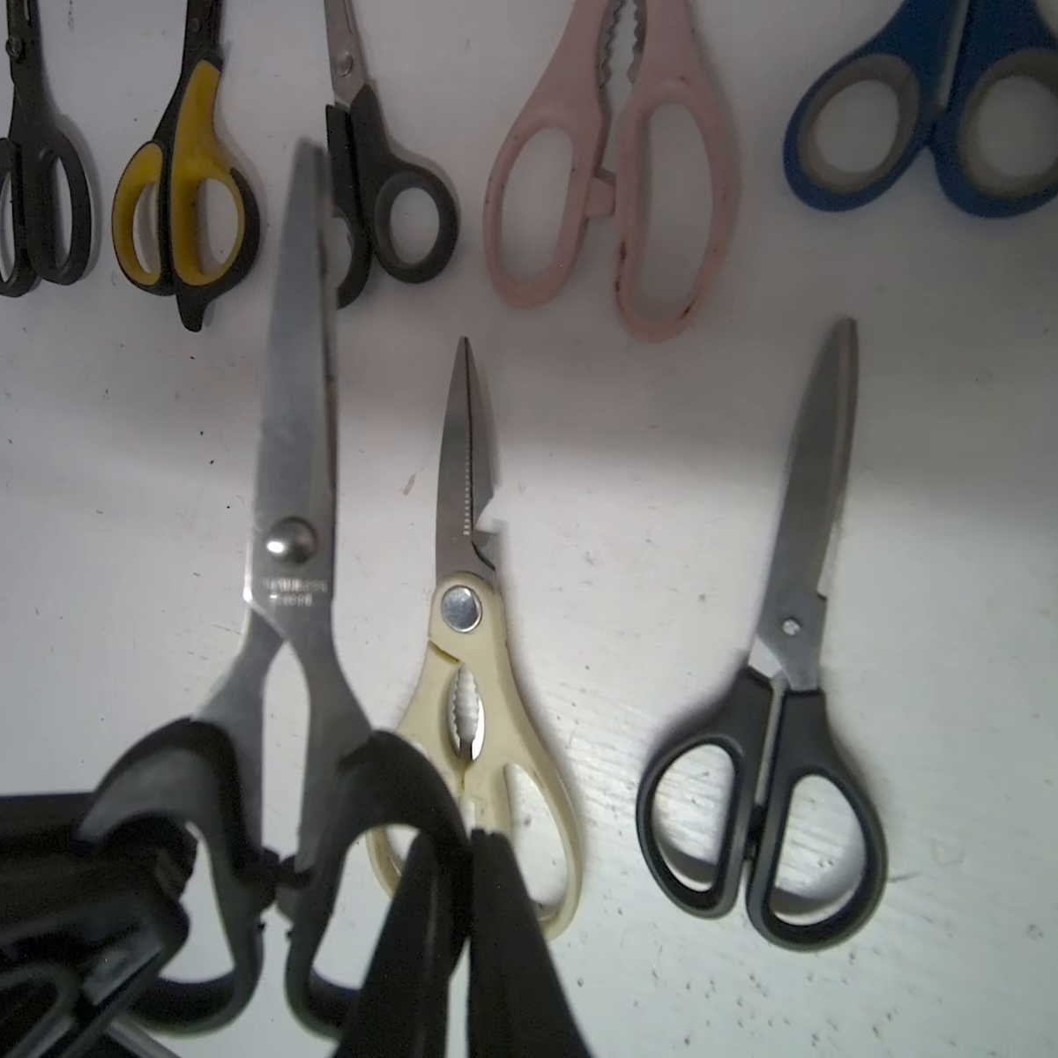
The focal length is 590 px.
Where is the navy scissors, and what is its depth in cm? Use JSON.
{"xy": [1011, 46], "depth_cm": 14.4}
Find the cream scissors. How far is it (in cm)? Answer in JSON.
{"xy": [465, 622], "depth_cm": 21.1}
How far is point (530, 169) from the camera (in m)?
0.193
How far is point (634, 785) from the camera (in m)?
0.198
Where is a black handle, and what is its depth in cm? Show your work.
Position in the image: (735, 729)
Opposite edges: (679, 905), (712, 706)
Apparent size = √((712 - 679)² + (905 - 706)²) = 202 px
True size ≈ 6.0 cm
Depth = focal length × true size / apparent size = 590 × 6.0 / 202 = 17.5 cm
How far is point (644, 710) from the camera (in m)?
0.195
